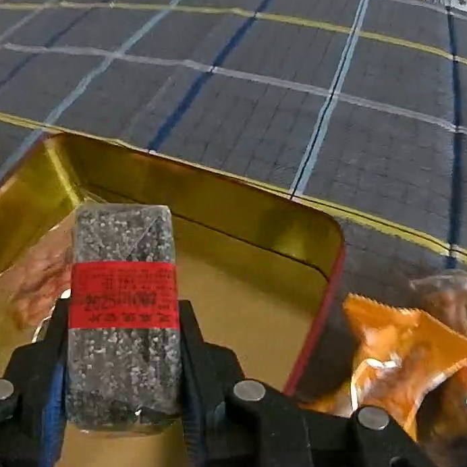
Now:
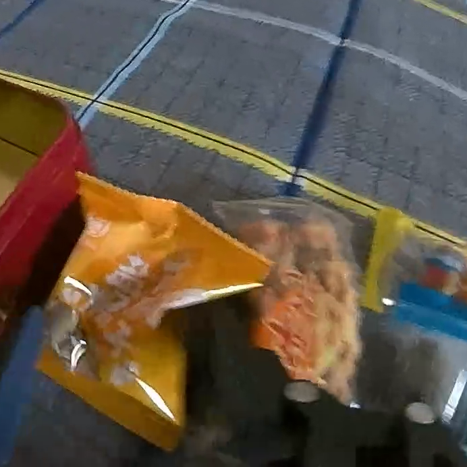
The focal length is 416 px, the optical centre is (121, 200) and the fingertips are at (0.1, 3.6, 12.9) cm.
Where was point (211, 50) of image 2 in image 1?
[369, 146]
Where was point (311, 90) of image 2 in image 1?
[447, 177]
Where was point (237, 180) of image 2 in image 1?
[416, 259]
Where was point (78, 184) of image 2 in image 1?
[345, 300]
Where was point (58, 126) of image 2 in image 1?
[335, 245]
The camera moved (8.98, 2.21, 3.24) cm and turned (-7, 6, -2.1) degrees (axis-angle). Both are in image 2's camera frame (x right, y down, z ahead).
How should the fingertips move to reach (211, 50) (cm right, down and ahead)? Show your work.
In image 1: (369, 146)
Lens distortion: too large to triangulate
Estimated depth ≈ 21.5 cm
Right of the camera ≈ 5.0 cm
Down from the camera ≈ -8.2 cm
From the fingertips = (right, down, depth) − fingertips = (5.0, -8.2, 21.5) − (0.1, 3.6, 12.9) = (4.9, -11.8, 8.6) cm
Between the fingers? no
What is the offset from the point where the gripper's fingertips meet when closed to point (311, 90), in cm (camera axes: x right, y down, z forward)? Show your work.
In image 1: (447, 177)
Lens distortion: too large to triangulate
Estimated depth ≈ 18.8 cm
Right of the camera ≈ 9.6 cm
Down from the camera ≈ -5.5 cm
From the fingertips = (right, down, depth) − fingertips = (9.6, -5.5, 18.8) − (0.1, 3.6, 12.9) = (9.5, -9.1, 5.9) cm
Between the fingers? no
